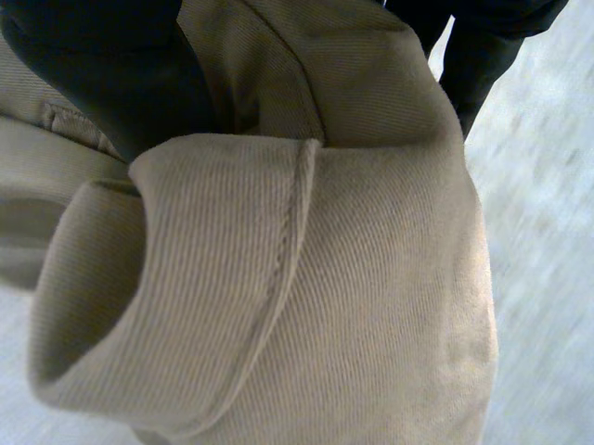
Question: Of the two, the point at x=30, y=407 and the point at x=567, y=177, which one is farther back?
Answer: the point at x=567, y=177

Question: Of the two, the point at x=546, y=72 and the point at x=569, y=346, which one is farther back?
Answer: the point at x=546, y=72

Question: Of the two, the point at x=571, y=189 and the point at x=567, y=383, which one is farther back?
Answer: the point at x=571, y=189

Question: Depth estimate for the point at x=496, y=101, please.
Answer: 23.6 inches, roughly.

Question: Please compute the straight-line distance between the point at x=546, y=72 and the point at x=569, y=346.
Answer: Roughly 17.7 inches.

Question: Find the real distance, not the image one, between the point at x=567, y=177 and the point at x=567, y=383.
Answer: It comes to 11.8 inches.

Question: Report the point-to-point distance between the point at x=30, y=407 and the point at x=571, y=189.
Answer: I get 31.4 inches.

